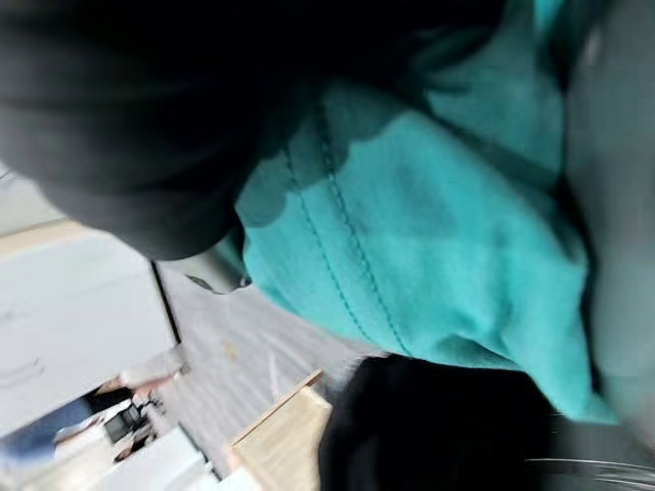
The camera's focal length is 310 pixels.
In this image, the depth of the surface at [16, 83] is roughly 9.9 cm.
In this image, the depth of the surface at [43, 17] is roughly 8.7 cm.
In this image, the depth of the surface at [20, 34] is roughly 8.9 cm.
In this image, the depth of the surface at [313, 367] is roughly 127.0 cm.
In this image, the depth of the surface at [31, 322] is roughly 179.7 cm.
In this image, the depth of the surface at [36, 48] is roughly 9.4 cm.
